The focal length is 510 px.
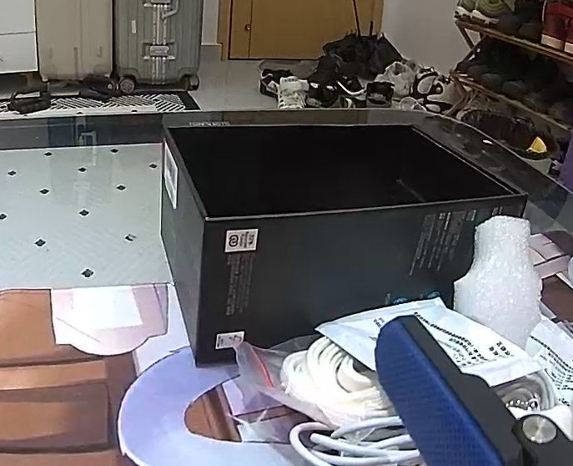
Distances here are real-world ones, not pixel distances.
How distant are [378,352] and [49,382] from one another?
0.153 m

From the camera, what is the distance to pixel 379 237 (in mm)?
226

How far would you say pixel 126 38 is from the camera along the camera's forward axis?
1.783 m

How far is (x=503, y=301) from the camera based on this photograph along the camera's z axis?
21.5cm

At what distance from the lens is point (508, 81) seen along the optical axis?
1.695 metres

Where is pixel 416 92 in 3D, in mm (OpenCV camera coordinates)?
(586, -586, 2134)

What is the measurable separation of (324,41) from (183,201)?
2.583m

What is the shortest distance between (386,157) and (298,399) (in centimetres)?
19.9

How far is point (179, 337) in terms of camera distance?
0.244 meters

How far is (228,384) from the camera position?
22.3cm

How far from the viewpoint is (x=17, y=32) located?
5.307 feet

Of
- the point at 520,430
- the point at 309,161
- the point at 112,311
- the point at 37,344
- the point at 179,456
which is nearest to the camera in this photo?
the point at 520,430

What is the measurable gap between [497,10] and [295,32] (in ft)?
3.803

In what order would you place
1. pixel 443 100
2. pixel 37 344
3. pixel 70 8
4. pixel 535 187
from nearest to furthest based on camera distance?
1. pixel 37 344
2. pixel 535 187
3. pixel 70 8
4. pixel 443 100

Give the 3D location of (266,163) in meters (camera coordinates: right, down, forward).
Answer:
(-0.012, -0.042, 0.309)

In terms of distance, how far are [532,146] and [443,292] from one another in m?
0.953

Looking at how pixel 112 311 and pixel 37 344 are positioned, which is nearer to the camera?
pixel 37 344

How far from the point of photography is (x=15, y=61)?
1676 millimetres

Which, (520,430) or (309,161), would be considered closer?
(520,430)

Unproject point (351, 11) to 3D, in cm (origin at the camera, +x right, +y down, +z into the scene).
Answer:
(39.1, -115.8, 255.9)

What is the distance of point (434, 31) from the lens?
2.303 m

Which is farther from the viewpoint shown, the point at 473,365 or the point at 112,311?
the point at 112,311

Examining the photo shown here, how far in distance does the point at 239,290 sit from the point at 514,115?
1.870m
